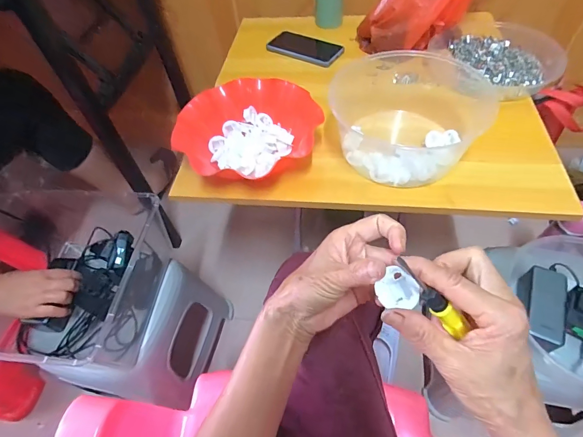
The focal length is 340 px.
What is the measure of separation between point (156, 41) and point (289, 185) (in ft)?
2.204

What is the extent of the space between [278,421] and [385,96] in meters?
0.583

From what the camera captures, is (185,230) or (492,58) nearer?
(492,58)

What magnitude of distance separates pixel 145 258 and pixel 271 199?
297 millimetres

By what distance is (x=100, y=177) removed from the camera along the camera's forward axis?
103.0 centimetres

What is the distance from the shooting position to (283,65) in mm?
735

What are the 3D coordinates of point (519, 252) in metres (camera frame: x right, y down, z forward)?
(0.384, 0.057, 0.579)

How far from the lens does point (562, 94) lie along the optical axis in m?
0.920

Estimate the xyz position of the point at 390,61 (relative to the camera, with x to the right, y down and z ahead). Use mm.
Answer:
(207, -327, 715)

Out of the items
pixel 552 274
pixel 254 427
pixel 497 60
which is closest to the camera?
pixel 254 427

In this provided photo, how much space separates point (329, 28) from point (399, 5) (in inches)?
8.09

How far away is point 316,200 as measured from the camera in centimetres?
52.1

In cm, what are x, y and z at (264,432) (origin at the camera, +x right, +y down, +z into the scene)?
(-2.3, 18.2, 29.2)

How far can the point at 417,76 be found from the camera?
2.187 feet

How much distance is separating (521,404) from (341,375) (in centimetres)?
20.3

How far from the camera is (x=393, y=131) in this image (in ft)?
1.921

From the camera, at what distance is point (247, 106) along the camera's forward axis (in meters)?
0.598

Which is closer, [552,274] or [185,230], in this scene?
[552,274]

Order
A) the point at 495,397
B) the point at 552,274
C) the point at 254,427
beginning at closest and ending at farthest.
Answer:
the point at 495,397 < the point at 254,427 < the point at 552,274

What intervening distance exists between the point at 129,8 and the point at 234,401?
91.2 centimetres

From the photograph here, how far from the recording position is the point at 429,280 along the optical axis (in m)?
0.237

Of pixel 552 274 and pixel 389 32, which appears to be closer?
pixel 552 274

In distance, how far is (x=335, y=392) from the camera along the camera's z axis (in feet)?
1.234
